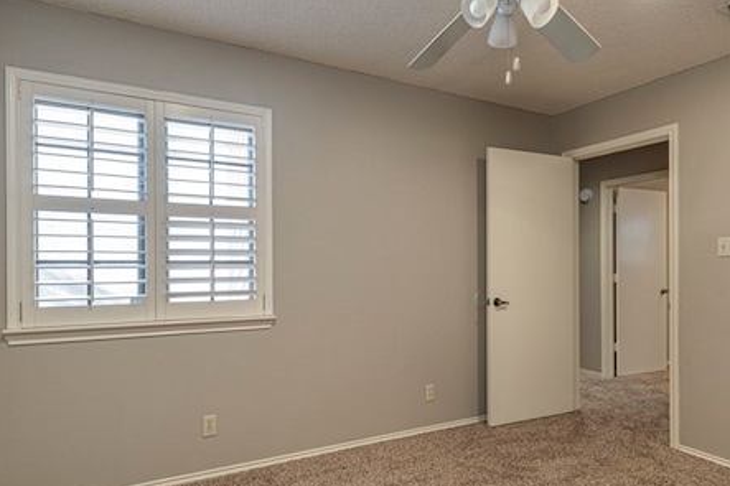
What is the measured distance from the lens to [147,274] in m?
2.70

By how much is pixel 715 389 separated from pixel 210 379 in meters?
3.01

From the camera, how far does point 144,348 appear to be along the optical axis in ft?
8.81

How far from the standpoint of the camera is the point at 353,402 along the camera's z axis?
128 inches

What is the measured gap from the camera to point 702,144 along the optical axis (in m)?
3.02

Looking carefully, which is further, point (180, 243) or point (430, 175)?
point (430, 175)

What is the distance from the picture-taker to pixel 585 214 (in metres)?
5.22

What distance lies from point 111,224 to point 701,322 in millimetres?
3468

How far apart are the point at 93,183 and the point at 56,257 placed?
1.31 feet

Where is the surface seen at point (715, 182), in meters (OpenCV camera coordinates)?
(2.16, -0.38, 2.94)

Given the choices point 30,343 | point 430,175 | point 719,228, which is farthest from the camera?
point 430,175

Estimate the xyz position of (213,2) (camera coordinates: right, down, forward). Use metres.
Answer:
(-0.73, -1.17, 2.45)

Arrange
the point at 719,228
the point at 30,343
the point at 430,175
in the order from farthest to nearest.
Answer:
1. the point at 430,175
2. the point at 719,228
3. the point at 30,343

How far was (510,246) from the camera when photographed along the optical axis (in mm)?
3682

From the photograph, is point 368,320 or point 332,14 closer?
point 332,14

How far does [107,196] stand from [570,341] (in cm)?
342

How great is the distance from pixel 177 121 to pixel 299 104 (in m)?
0.73

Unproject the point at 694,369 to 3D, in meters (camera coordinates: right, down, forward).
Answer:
(2.09, 0.80, 3.04)

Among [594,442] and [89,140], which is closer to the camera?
[89,140]

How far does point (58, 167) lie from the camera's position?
2.51 meters

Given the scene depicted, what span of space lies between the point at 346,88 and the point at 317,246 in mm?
1060

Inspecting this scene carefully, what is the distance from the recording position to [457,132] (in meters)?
3.70

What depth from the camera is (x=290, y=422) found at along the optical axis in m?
3.05
